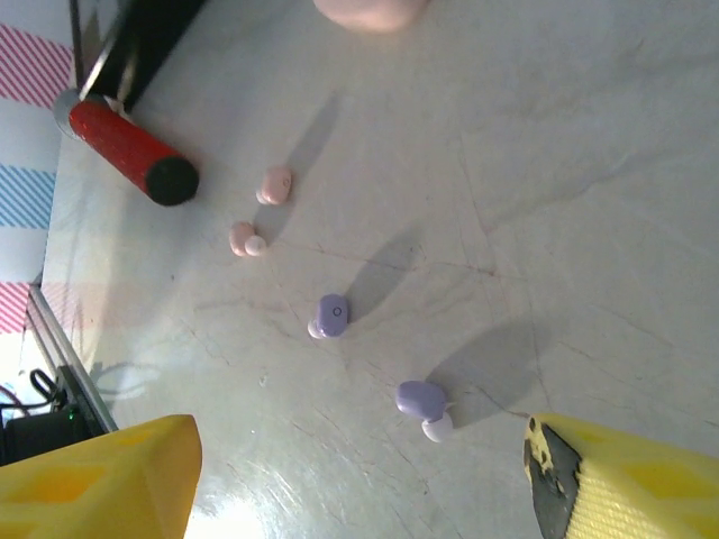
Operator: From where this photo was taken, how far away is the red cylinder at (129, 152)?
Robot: about 0.328m
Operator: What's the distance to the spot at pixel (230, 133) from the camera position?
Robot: about 0.302m
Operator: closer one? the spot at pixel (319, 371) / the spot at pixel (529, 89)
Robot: the spot at pixel (529, 89)
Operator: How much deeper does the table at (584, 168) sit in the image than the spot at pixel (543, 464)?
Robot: about 0.066m
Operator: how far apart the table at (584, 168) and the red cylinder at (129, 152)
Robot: about 0.309m
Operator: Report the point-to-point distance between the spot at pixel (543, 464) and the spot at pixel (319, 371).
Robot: about 0.162m
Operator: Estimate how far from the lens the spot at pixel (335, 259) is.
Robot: about 0.230m
